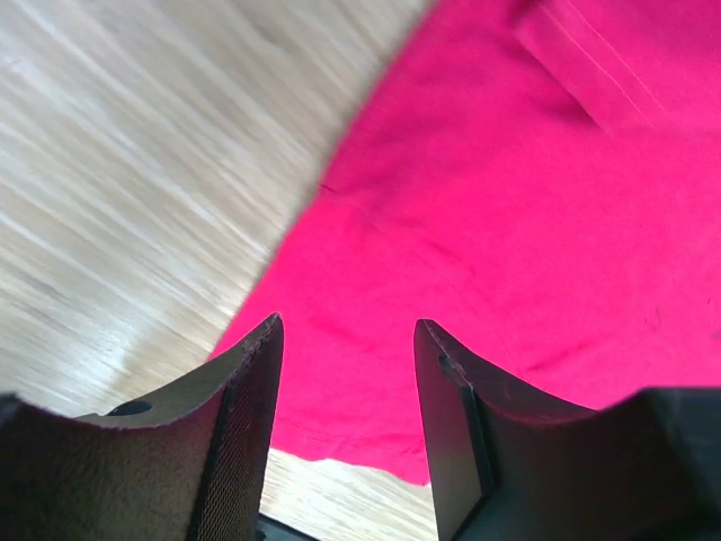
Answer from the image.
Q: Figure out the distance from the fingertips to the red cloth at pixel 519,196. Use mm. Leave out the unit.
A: 125
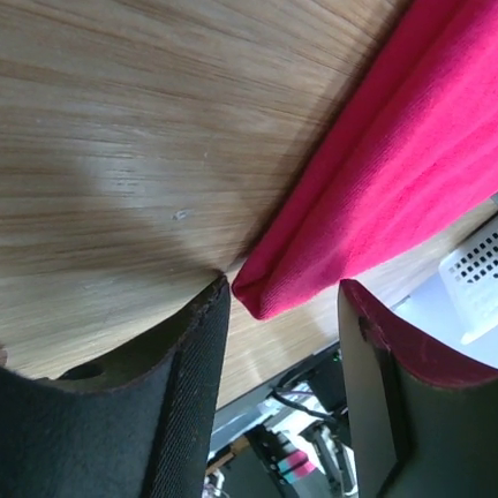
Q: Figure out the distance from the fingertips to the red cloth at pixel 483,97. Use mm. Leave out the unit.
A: 81
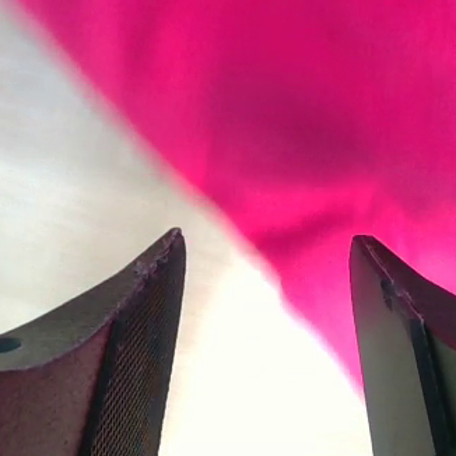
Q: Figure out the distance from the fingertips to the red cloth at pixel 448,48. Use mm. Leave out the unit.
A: 69
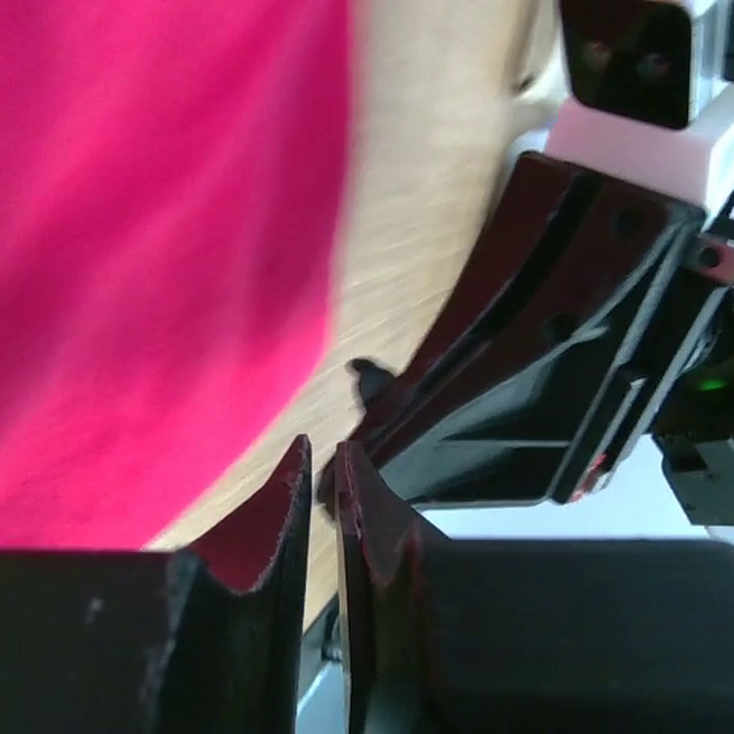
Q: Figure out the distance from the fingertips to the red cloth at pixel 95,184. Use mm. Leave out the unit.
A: 91
